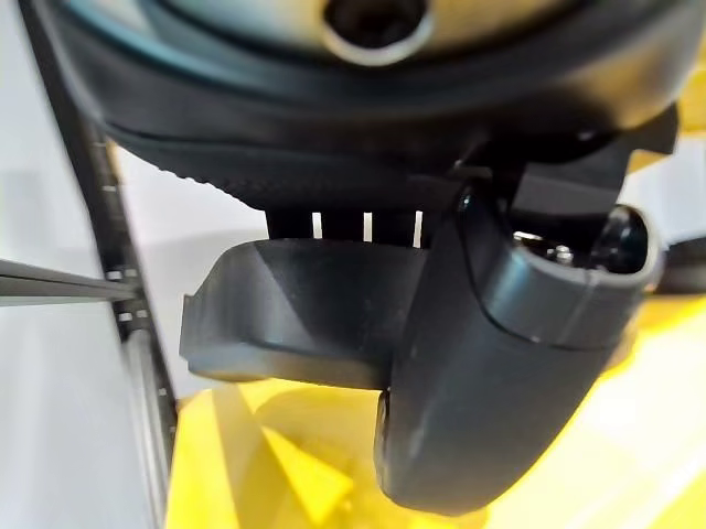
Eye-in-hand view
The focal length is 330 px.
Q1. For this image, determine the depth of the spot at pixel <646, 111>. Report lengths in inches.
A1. 2 in

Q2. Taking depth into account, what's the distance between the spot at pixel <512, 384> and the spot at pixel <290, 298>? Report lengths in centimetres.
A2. 6 cm

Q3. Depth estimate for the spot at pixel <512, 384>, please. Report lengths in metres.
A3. 0.06 m

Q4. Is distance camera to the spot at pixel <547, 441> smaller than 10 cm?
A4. yes

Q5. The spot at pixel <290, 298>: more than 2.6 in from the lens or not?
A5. yes

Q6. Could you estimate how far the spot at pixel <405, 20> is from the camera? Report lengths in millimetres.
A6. 41 mm

